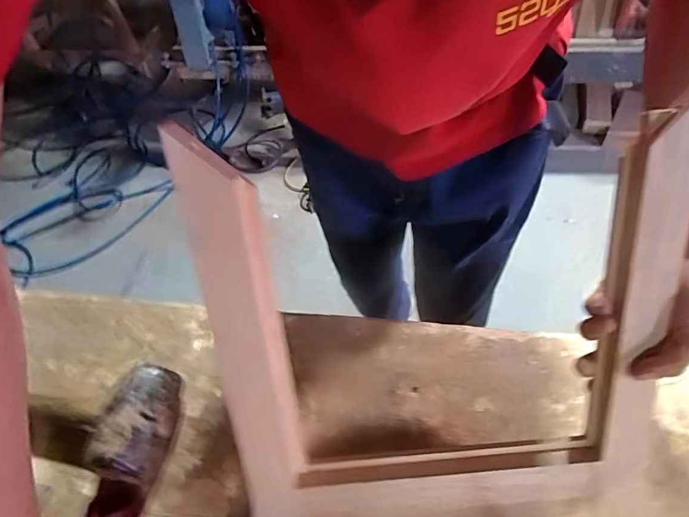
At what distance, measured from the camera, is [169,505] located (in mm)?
509

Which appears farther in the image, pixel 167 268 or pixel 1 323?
pixel 167 268

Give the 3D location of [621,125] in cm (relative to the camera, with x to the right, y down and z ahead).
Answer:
(94.1, -45.2, 152.8)

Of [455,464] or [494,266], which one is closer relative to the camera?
[455,464]

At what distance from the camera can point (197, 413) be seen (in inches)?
22.30

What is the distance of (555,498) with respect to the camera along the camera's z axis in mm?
430

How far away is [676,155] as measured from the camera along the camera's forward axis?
1.054 feet

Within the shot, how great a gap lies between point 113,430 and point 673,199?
0.542 meters

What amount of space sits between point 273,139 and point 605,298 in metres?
1.676

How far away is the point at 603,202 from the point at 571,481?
1261 mm

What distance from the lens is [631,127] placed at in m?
1.499

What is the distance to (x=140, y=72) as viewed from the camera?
6.874ft

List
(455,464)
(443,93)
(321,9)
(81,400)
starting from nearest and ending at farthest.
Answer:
1. (321,9)
2. (443,93)
3. (455,464)
4. (81,400)

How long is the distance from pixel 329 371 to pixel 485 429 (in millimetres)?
195

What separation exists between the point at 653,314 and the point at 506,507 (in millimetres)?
223

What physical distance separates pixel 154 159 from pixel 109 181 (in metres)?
0.185

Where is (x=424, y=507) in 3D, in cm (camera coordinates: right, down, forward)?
(7.7, 23.6, 44.6)

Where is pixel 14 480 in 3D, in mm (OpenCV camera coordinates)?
(-228, 154, 355)

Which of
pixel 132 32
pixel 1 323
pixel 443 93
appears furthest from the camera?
pixel 132 32

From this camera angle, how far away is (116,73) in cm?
205.5

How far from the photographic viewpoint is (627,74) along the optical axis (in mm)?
1281

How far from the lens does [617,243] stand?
1.197 ft
